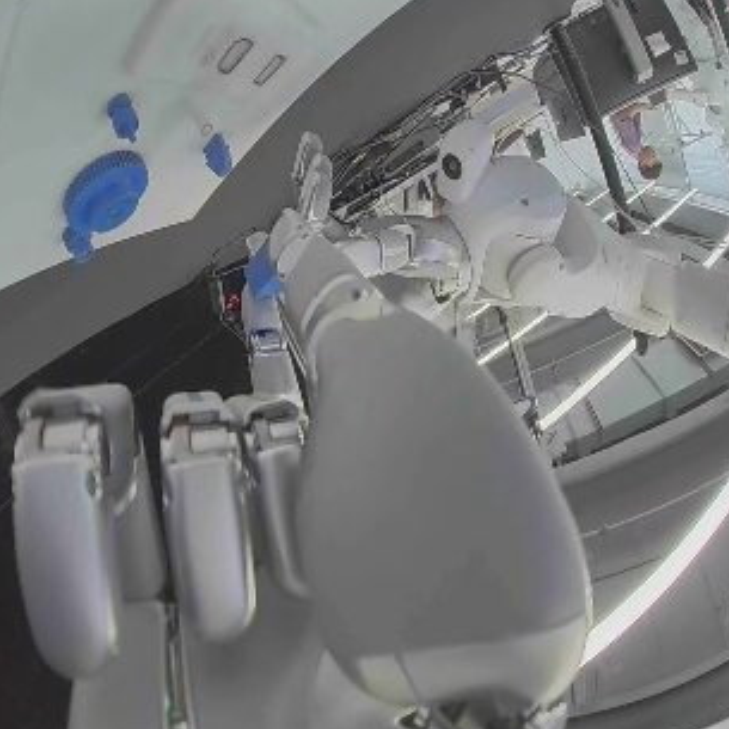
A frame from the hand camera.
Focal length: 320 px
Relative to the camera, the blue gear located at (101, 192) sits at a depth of 0.149 m.
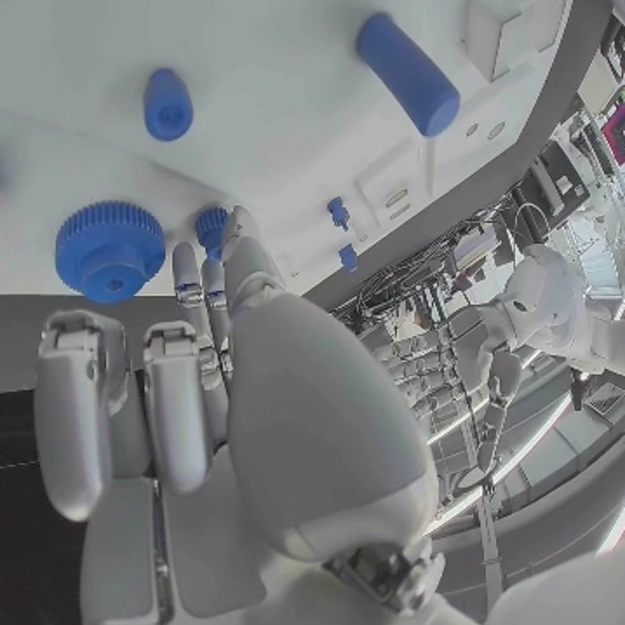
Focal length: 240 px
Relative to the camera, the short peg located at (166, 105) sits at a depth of 0.040 m.
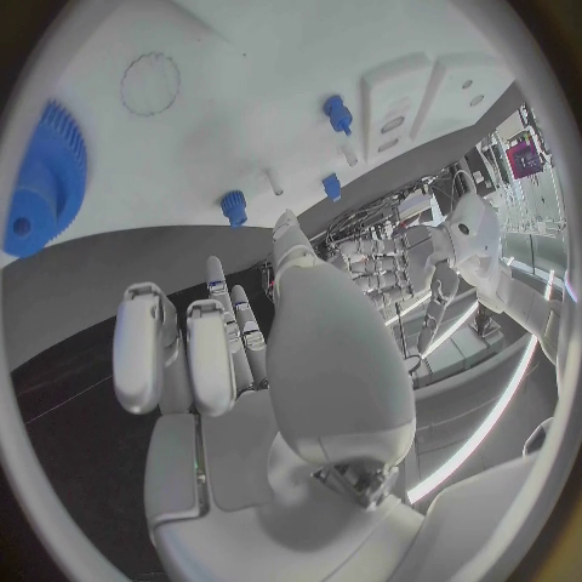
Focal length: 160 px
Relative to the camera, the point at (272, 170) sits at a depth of 0.125 m.
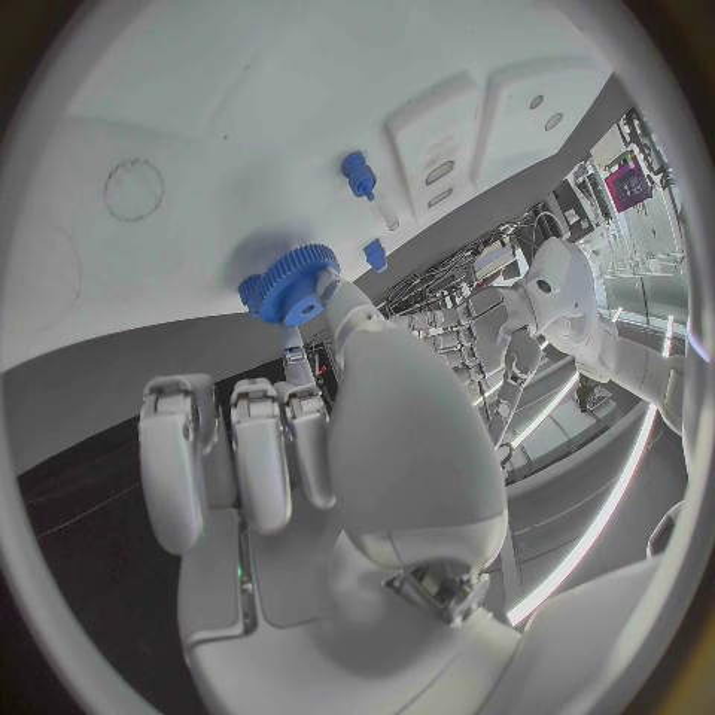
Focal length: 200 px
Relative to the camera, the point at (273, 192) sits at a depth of 0.082 m.
